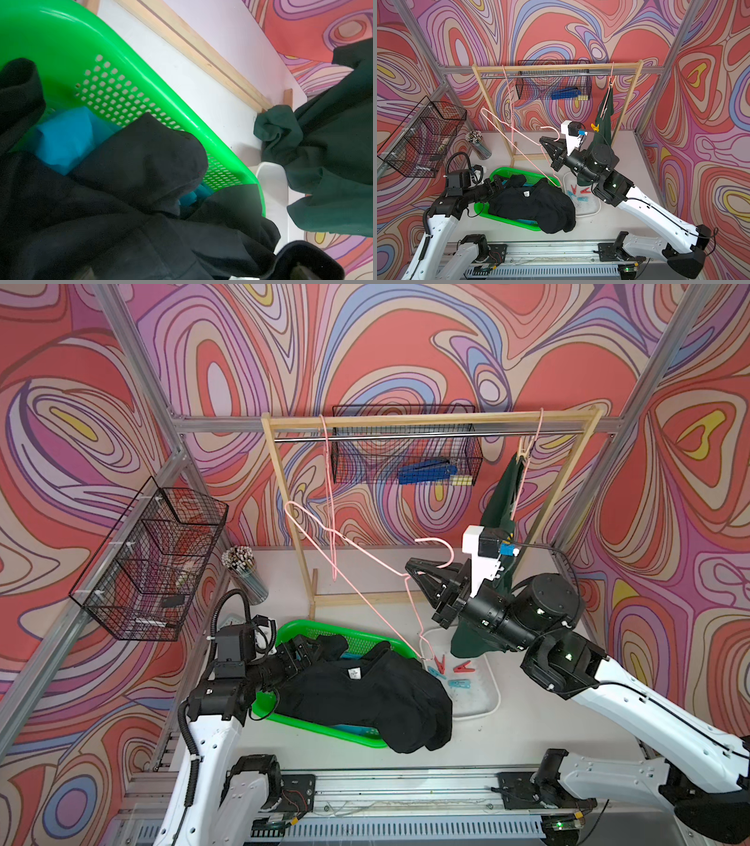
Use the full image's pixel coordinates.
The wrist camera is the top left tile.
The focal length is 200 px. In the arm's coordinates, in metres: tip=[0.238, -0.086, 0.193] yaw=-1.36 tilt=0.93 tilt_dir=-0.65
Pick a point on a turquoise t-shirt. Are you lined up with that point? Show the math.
Turquoise t-shirt: at (65, 140)
Spot straight below the gripper: (136, 252)
Error right in the picture ~ -0.029 m
Error up in the picture ~ 0.074 m
Picture right, in the arm's axes = (cos(yaw), sin(yaw)) = (cos(-1.36), sin(-1.36)) = (0.209, -0.978)
Picture up, in the arm's axes = (-sin(yaw), cos(yaw)) = (0.978, 0.209)
Move = error right * picture right + error up * picture up = -0.029 * (0.209, -0.978) + 0.074 * (0.978, 0.209) = (0.066, 0.044) m
Goal = tip + move = (0.238, -0.086) + (0.066, 0.044) = (0.304, -0.042) m
Length of the move = sqrt(0.066**2 + 0.044**2) = 0.079 m
Lined up (within 0.02 m)? 0.079 >= 0.02, so no
